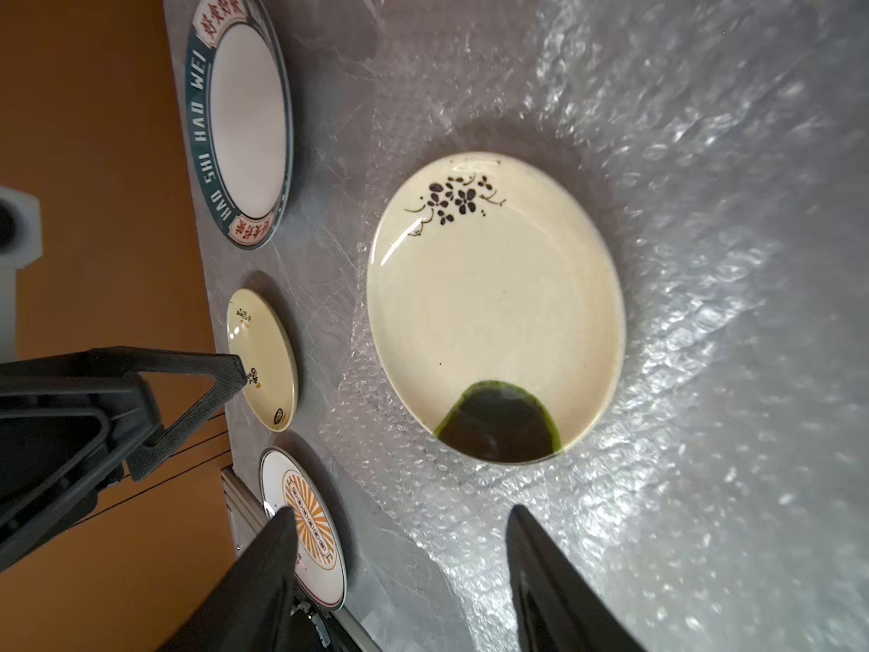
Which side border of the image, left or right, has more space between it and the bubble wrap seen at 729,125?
left
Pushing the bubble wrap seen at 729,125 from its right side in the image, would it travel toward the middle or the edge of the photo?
the middle
